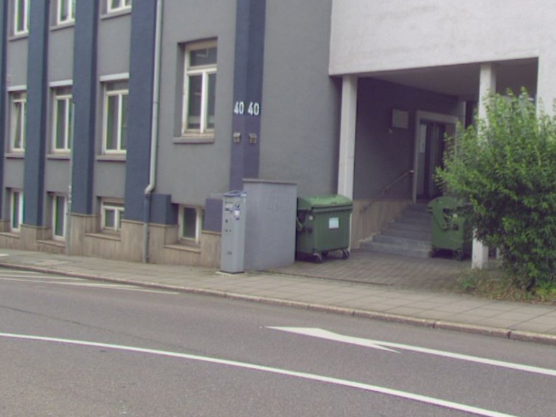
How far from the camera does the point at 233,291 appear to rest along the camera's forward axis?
12.6 meters

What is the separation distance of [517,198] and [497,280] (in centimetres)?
129

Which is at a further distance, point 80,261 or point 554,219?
point 80,261

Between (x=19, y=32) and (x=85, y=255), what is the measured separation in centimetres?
908

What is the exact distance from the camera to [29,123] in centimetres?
2255

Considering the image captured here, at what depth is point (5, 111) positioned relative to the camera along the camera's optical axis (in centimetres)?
2424

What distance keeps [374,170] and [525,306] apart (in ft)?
29.4

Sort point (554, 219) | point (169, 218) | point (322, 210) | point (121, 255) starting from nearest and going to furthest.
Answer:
point (554, 219)
point (322, 210)
point (169, 218)
point (121, 255)

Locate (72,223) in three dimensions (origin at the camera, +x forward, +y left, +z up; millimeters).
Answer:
(20479, 5781, -414)

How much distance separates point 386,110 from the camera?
18.6 meters

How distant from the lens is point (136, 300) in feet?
39.6

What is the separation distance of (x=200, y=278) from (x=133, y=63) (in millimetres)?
6504

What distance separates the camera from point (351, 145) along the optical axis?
16776mm

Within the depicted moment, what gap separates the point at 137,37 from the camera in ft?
59.1

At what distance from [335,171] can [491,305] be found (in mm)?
7685

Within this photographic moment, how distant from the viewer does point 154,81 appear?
17.6 metres

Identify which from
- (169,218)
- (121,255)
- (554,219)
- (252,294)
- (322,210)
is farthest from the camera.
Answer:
(121,255)

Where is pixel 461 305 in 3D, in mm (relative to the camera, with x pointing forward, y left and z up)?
(10107, -2713, -1409)

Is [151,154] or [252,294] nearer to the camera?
[252,294]

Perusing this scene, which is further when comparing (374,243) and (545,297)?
(374,243)

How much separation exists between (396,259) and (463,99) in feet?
22.0

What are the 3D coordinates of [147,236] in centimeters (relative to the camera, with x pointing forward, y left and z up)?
(1769, 319, -66)

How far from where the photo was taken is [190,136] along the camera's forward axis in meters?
17.1
